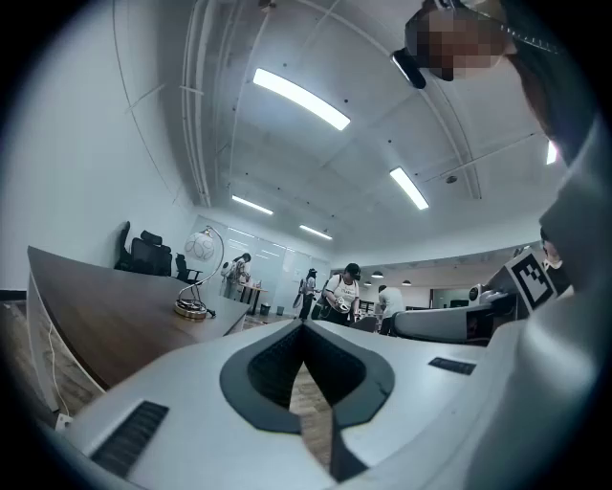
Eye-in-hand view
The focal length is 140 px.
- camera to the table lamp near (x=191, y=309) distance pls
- 1.6 feet
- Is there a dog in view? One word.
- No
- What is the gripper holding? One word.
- Nothing
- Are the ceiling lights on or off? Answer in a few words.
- They are switched on.
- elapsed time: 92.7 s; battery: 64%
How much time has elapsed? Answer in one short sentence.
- The elapsed time is 92.7 s.
